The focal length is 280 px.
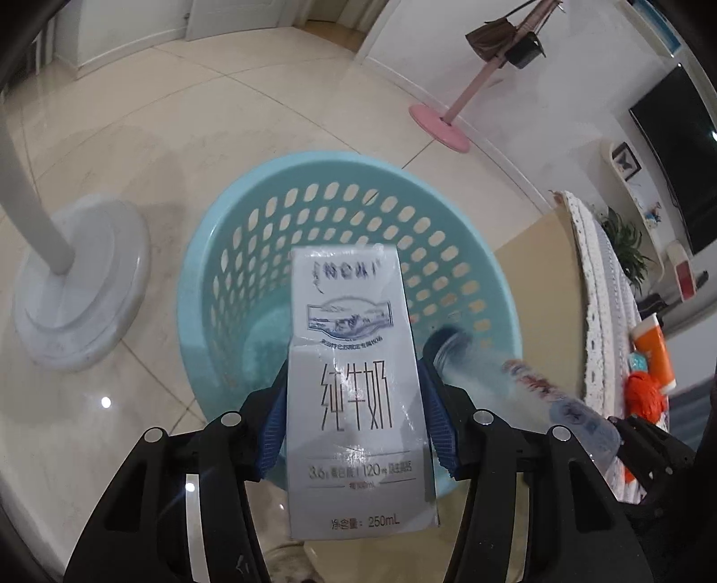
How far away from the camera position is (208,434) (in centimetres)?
6.5

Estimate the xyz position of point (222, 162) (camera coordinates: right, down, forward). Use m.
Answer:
(-0.334, -0.331, 0.562)

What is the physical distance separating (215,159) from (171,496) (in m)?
0.712

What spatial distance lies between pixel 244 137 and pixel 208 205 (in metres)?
0.272

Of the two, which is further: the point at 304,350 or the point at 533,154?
the point at 533,154

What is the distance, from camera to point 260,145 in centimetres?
63.4

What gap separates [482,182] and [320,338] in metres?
1.272

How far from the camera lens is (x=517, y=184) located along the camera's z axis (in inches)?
53.30

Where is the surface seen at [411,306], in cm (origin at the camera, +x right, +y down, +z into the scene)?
(6.4, 1.1, 33.3)

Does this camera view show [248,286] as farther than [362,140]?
No

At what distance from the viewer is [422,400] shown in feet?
0.341

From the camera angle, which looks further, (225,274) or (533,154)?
(533,154)

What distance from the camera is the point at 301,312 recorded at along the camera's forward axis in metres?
0.116

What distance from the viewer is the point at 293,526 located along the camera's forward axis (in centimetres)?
7.2

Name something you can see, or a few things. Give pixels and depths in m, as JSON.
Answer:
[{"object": "milk carton", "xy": [353, 386], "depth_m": 0.102}, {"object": "blue basket", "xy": [233, 250], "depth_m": 0.187}]

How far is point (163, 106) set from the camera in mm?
550

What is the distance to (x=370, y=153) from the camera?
31.86 inches

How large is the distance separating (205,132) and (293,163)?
0.640 metres
